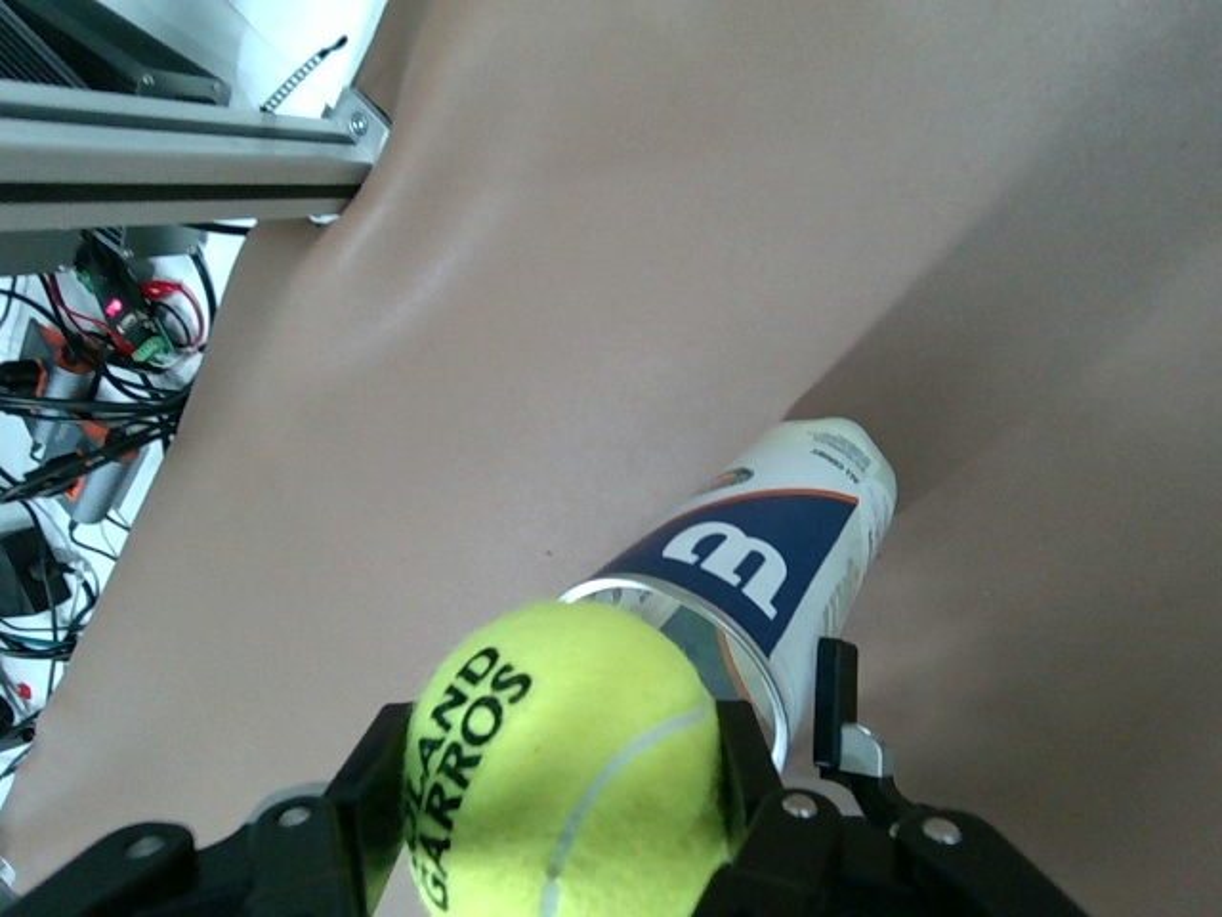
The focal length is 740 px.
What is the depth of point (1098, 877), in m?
0.383
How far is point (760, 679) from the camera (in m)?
0.185
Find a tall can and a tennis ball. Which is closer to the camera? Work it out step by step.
Tall can: pixel (753, 572), depth ≈ 21.0 cm
Tennis ball: pixel (562, 793), depth ≈ 12.1 cm
Compare the depths: 12.1 < 21.0
Closer to the camera: tennis ball
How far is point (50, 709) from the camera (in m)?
0.780
